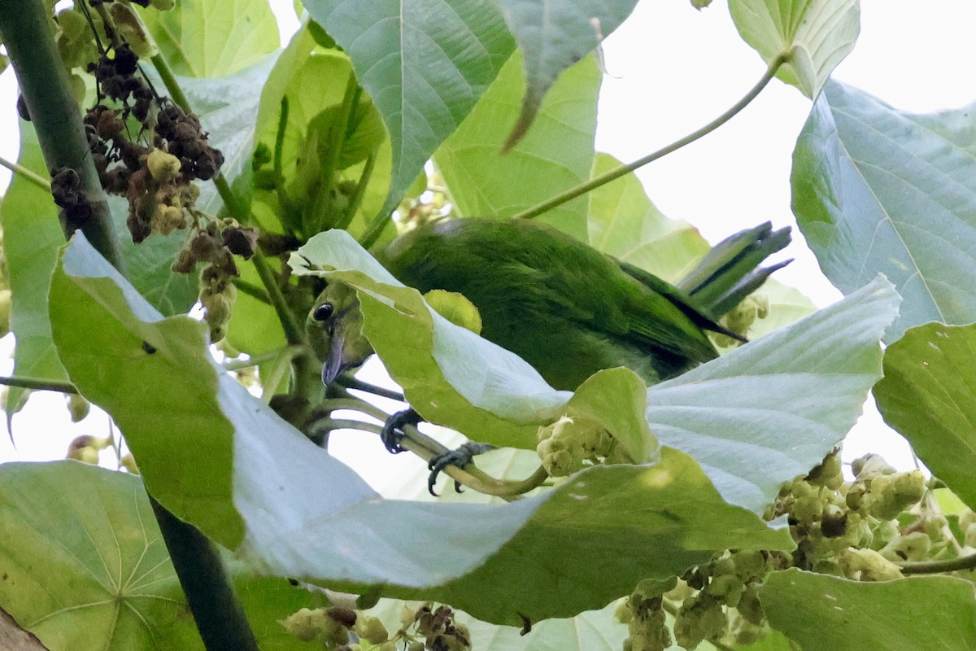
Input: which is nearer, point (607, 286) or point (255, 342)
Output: point (255, 342)
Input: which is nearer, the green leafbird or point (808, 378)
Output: point (808, 378)
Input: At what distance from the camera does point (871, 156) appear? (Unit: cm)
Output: 35.3
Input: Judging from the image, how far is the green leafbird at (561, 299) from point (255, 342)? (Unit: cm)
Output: 14.4
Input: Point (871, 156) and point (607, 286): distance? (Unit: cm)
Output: 15.0
